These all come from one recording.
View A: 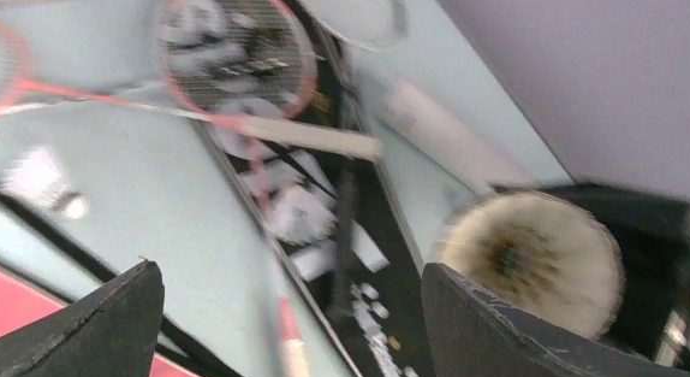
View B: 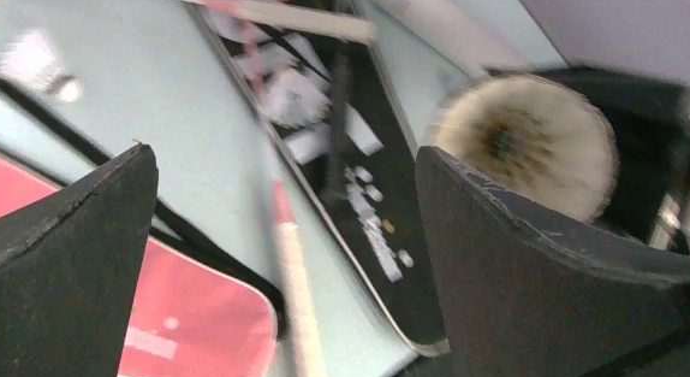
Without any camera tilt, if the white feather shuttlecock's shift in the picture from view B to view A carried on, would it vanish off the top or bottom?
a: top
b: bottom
b
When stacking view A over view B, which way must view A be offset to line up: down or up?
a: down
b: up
b
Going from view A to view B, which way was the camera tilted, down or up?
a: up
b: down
b
